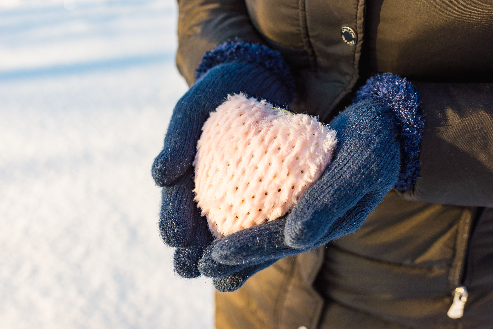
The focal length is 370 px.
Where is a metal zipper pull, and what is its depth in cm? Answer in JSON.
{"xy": [458, 303], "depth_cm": 36.7}
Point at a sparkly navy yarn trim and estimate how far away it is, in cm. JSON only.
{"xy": [405, 120], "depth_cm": 27.6}
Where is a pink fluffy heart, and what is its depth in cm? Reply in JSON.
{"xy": [256, 162], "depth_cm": 27.2}
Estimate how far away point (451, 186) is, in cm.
28.2
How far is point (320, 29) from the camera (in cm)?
32.7
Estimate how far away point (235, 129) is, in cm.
28.6
